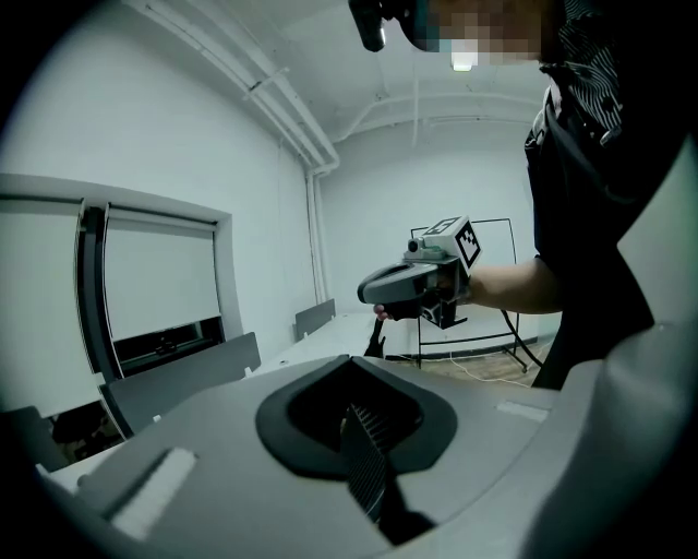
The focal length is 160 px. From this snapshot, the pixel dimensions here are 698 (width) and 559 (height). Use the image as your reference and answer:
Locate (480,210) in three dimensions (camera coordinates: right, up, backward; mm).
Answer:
(1750, 885, -1758)

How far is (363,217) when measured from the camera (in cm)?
214.4

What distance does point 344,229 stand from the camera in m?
2.21

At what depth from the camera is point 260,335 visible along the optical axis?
107.4 cm

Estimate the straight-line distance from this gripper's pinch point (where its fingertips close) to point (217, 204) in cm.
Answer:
122.4

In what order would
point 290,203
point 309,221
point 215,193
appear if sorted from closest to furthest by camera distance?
point 215,193, point 290,203, point 309,221

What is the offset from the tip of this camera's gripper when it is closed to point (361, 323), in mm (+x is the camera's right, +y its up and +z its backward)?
(129, -456, -1623)

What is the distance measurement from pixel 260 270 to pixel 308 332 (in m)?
0.74

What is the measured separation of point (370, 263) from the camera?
7.006ft

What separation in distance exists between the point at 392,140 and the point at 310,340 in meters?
2.88

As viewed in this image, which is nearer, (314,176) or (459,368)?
(459,368)

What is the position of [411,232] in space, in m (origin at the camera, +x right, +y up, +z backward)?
(0.728, 0.517, -1.802)

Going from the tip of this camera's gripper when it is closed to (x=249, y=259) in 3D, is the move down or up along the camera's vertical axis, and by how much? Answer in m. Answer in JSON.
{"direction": "up", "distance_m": 0.178}

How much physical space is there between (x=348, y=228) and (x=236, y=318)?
5.662 feet

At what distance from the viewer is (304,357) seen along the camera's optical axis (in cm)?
108.3

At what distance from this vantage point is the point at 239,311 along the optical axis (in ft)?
3.08

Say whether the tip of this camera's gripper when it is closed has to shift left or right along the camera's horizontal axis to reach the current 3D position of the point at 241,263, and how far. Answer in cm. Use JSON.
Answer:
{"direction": "left", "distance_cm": 74.0}

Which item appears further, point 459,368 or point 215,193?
point 459,368

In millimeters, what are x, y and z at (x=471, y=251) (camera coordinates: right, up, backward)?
(172, 35, -198)

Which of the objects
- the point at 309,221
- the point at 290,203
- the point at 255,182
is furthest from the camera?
the point at 309,221

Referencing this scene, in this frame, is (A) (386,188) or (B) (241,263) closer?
(B) (241,263)

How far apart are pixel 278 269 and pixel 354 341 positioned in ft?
2.96

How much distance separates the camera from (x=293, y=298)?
1.54 meters

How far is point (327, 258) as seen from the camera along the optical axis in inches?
87.54

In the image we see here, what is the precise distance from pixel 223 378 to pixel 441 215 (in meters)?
2.61

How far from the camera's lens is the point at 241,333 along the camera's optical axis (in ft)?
3.09

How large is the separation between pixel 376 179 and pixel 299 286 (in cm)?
177.0
